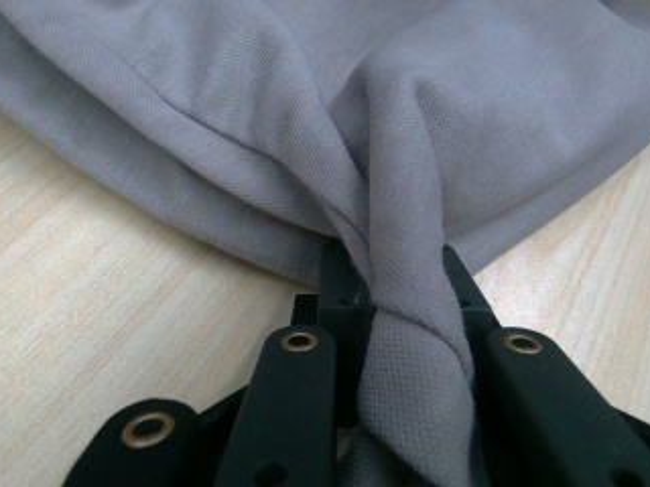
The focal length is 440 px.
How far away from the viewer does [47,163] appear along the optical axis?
0.115 meters

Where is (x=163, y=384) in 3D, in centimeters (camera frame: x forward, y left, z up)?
(10.0, 3.6, -3.2)

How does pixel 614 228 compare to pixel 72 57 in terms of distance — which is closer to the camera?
pixel 72 57

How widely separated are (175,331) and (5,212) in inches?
2.18

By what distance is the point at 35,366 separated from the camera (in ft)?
0.325

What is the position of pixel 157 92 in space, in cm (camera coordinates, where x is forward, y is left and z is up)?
(10.2, 3.8, 3.5)

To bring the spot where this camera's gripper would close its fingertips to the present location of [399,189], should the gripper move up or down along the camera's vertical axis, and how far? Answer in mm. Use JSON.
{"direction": "up", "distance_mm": 18}

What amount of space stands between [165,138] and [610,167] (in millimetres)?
131

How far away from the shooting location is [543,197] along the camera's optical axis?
0.118 meters

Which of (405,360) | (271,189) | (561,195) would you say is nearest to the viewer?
(405,360)

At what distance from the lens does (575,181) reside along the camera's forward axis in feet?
0.408

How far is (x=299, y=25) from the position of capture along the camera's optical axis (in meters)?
0.157

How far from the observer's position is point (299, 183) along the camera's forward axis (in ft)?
0.322

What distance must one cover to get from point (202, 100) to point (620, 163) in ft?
0.423

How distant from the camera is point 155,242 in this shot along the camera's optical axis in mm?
114

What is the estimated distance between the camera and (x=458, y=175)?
9.5cm

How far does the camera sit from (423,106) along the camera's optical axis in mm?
92

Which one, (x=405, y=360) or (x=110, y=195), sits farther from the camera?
(x=110, y=195)

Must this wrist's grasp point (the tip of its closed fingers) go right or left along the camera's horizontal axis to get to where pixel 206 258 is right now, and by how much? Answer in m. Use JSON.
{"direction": "left", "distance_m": 0.043}

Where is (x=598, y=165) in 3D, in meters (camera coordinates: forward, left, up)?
(0.132, -0.085, 0.024)

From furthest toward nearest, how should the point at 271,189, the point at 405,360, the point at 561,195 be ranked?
the point at 561,195
the point at 271,189
the point at 405,360

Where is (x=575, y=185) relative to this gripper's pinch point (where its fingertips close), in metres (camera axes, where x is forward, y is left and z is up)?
(0.013, -0.059, 0.025)

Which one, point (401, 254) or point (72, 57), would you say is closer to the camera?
point (401, 254)

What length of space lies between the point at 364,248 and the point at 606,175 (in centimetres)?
9.6

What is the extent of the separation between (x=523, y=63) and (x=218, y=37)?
0.084m

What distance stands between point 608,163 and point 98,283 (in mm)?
150

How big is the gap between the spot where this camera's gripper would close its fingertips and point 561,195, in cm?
5.8
